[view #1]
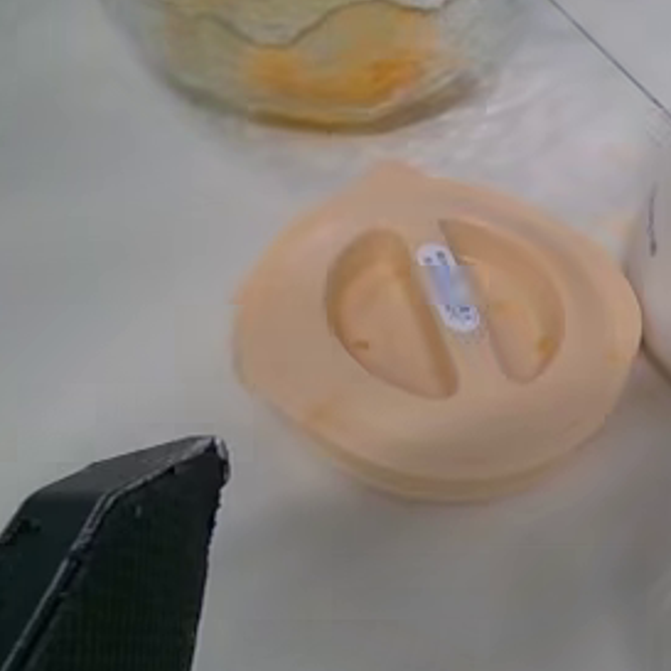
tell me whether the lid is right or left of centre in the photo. right
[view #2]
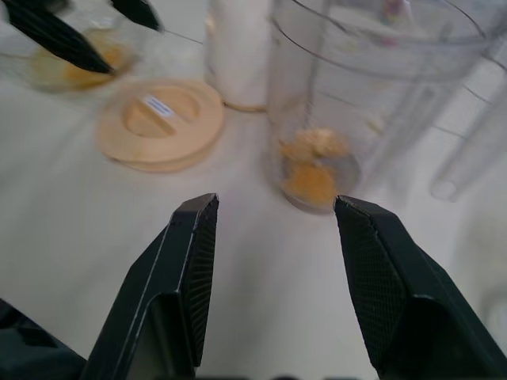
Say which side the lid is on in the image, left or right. left
